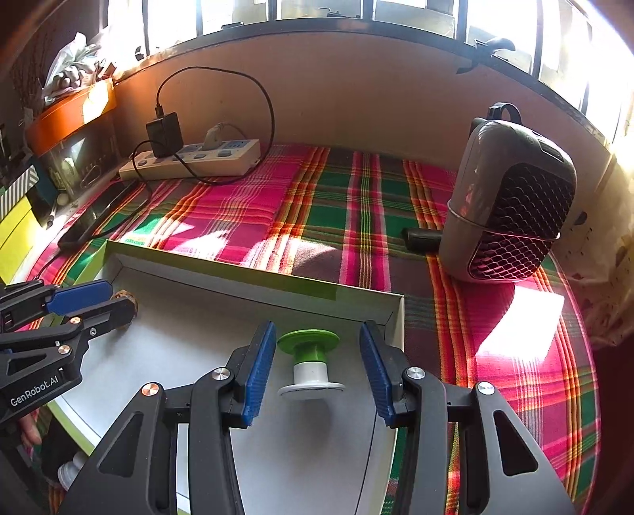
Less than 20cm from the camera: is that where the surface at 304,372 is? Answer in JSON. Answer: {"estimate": true}
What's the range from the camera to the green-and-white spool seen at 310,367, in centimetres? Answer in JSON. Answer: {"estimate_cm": 11.1}
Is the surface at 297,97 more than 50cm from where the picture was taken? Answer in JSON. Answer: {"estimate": false}
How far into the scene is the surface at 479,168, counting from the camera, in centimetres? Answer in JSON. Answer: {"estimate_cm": 11.9}
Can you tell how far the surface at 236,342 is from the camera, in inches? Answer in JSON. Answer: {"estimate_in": 5.7}
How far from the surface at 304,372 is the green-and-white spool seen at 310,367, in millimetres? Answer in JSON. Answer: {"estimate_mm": 4}
